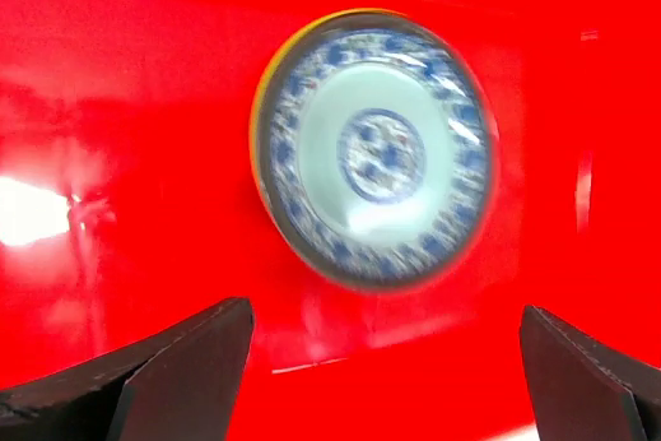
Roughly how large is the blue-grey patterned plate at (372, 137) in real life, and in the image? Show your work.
Actual span ≈ 15.0 cm
Edge pixels: (373, 13), (373, 287)
Apparent span = 287 - 13 = 274 px
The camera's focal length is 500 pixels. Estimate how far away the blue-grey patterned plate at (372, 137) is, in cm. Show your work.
Distance from the camera = focal length * actual span / apparent span = 500 * 15.0 / 274 = 27.4 cm
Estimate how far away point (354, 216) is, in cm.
28.3
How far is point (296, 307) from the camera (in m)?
0.300
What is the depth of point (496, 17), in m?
0.342
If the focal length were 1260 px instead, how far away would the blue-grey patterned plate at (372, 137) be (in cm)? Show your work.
Distance from the camera = focal length * actual span / apparent span = 1260 * 15.0 / 274 = 69.0 cm
